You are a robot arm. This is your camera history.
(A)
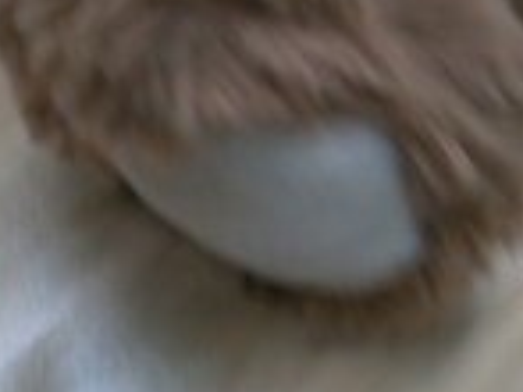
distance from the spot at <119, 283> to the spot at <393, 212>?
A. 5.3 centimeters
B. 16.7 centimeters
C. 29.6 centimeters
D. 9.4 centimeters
A. 5.3 centimeters
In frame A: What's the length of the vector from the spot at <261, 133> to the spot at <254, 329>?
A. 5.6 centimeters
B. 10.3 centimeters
A. 5.6 centimeters
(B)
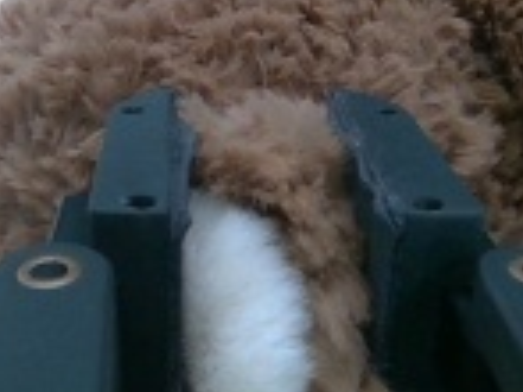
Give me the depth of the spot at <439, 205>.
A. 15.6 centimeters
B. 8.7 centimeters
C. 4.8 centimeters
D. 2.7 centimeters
B. 8.7 centimeters
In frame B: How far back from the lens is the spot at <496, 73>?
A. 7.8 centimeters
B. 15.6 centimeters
B. 15.6 centimeters
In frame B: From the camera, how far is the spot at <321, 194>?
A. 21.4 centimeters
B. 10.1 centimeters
B. 10.1 centimeters
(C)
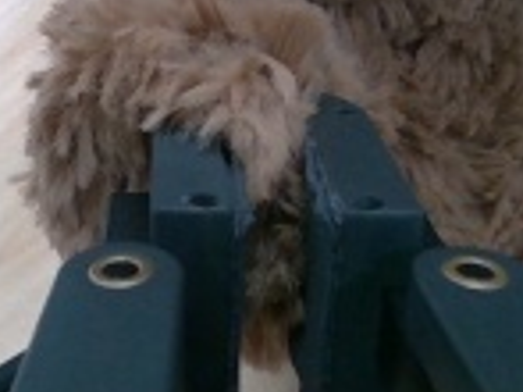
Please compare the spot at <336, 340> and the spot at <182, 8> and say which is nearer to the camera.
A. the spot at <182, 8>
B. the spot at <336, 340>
B. the spot at <336, 340>
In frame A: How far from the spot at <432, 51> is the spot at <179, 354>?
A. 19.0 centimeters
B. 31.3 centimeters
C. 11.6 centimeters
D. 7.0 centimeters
D. 7.0 centimeters
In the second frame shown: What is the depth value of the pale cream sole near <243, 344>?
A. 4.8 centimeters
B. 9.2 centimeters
B. 9.2 centimeters
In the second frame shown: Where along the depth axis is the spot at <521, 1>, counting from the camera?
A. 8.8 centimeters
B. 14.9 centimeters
B. 14.9 centimeters
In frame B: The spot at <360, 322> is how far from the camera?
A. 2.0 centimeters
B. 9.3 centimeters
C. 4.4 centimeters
B. 9.3 centimeters
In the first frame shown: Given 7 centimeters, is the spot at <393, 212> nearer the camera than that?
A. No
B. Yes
A. No
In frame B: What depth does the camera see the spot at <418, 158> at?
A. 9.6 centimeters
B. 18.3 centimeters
A. 9.6 centimeters
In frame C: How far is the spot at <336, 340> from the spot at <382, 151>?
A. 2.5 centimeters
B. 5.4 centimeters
A. 2.5 centimeters
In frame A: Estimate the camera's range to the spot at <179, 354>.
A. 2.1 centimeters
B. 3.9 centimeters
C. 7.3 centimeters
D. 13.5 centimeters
D. 13.5 centimeters
